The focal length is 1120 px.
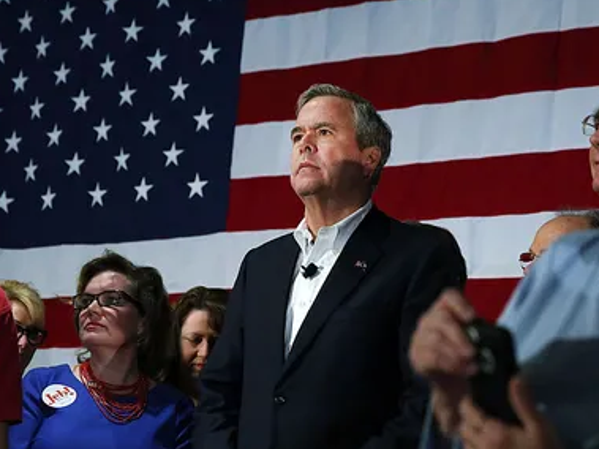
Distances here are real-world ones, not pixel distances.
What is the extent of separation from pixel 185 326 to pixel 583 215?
4.53ft

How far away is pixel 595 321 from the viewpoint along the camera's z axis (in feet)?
3.00

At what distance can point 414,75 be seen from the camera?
416cm

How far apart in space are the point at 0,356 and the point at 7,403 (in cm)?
12

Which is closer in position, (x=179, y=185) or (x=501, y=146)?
(x=501, y=146)

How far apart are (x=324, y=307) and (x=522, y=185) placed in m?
1.47

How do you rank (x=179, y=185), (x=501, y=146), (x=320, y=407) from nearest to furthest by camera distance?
(x=320, y=407) → (x=501, y=146) → (x=179, y=185)

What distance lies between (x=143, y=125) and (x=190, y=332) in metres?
1.49

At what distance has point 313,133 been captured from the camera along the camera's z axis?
9.52ft

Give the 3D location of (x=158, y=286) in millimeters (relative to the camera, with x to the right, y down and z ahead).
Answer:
(-439, 195, 3511)

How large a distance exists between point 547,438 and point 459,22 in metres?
3.37

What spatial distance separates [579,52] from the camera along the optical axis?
3817 mm

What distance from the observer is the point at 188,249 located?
462 cm

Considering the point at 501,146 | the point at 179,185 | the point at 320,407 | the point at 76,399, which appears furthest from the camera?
the point at 179,185

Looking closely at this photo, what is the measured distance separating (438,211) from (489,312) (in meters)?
0.43

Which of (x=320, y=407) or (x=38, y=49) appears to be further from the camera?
(x=38, y=49)

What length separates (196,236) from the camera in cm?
460

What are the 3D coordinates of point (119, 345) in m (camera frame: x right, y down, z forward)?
(-0.54, 0.36, 3.35)

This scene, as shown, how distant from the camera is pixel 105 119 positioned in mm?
4991

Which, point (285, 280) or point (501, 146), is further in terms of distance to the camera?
point (501, 146)

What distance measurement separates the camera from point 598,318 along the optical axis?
0.91 meters

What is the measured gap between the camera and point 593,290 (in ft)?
3.03

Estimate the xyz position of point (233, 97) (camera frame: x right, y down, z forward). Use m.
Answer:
(-0.27, -0.52, 4.63)
